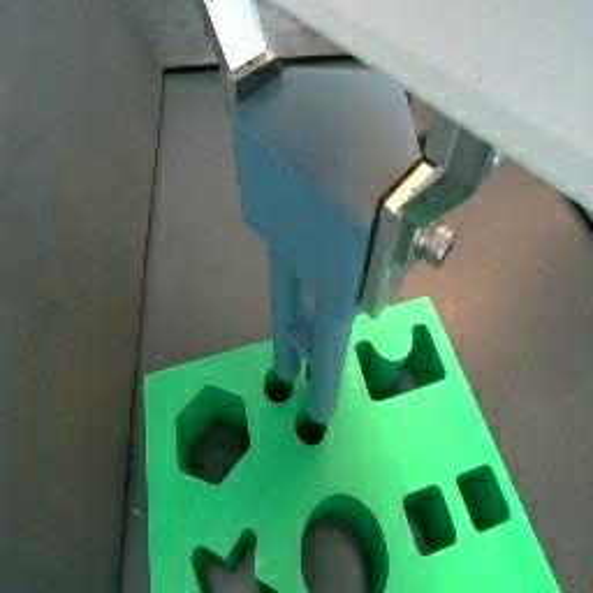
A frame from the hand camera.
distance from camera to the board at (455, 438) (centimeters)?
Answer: 24.9 cm.
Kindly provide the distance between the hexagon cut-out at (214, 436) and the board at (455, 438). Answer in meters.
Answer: 0.180 m.
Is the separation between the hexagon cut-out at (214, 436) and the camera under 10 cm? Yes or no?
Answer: No.
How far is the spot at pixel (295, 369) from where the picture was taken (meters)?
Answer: 0.224 m.
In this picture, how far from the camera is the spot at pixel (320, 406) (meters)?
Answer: 0.207 m.
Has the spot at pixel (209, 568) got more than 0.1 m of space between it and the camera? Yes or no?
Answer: Yes.
